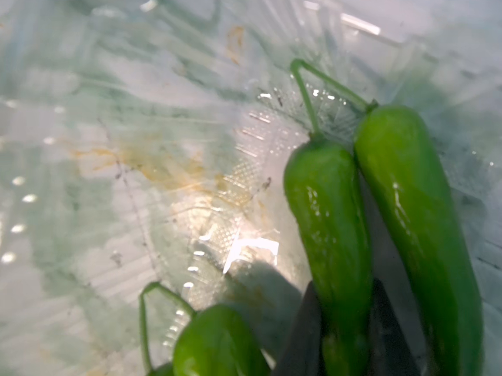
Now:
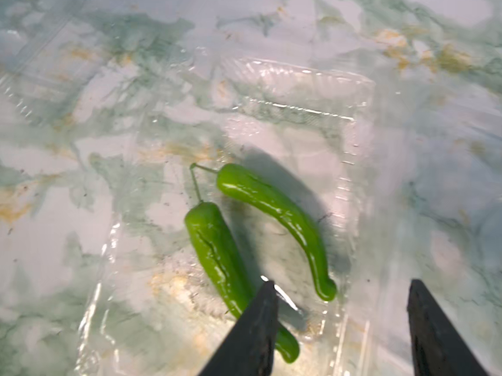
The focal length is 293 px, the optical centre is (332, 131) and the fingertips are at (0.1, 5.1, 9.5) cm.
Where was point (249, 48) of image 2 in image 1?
out of view
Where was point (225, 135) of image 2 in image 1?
[237, 147]
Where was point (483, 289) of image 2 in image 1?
out of view
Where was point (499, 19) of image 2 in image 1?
out of view
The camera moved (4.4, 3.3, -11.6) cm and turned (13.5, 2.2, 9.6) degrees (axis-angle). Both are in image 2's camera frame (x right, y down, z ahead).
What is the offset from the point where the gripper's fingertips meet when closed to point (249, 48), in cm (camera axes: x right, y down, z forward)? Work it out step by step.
Match in image 1: out of view, so can't triangulate
Estimated depth ≈ 22.5 cm
Right of the camera ≈ -6.5 cm
Down from the camera ≈ -5.9 cm
From the fingertips = (right, down, depth) - fingertips = (-6.5, -5.9, 22.5) - (0.1, 5.1, 9.5) = (-6.6, -11.0, 13.0) cm
Would closing now pinch that exact spot? no
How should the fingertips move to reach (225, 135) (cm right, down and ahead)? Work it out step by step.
Match in image 1: (237, 147)
Lens distortion: small
Corrected for the turn = (237, 147) rotated by (-13.5, -2.2, -9.6) degrees = (230, 237)
Disparity in y = 237 - 135 = 102 px
Pixels from centre = 237 - 131 = 106 px
Depth = (focal length × move down - pixels from centre × move ahead) / disparity = (293 × 3.3 - 106 × (-11.6)) / 102 = (966.9 - (-1229.6)) / 102 = 2196.5 / 102 = 21.5 cm
Right of the camera = (x - centre x) × depth / focal length = (225 - 332) × 21.5 / 293 = -7.9 cm
Down from the camera = (y - centre y) × depth / focal length = (135 - 131) × 21.5 / 293 = 0.3 cm
From the fingertips = (right, down, depth) - fingertips = (-7.9, 0.3, 21.5) - (0.1, 5.1, 9.5) = (-8.0, -4.8, 12.0) cm
Would closing now pinch that exact spot? no
